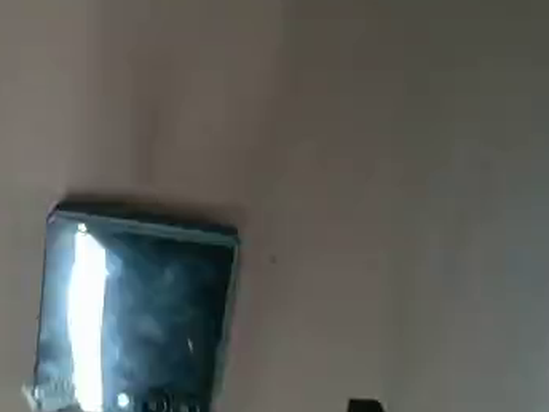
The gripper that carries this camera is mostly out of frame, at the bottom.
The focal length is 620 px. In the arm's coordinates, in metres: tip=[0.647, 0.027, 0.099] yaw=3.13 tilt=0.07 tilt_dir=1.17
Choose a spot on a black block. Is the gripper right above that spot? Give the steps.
Black block: at (136, 316)
Where the gripper would land: (190, 296)
Error right in the picture: about -0.022 m
Error up in the picture: about -0.008 m
Picture right, in the arm's axes = (cos(yaw), sin(yaw)) = (cos(3.13), sin(3.13)) = (-1.000, 0.012)
Picture up, in the arm's axes = (-sin(yaw), cos(yaw)) = (-0.012, -1.000)
Move = error right * picture right + error up * picture up = -0.022 * (-1.000, 0.012) + (-0.008) * (-0.012, -1.000) = (0.022, 0.008) m
Goal = tip + move = (0.647, 0.027) + (0.022, 0.008) = (0.669, 0.035) m
Length of the move = sqrt(0.022^2 + 0.008^2) = 0.023 m
Lined up (within 0.02 m)? 0.023 >= 0.02, so no
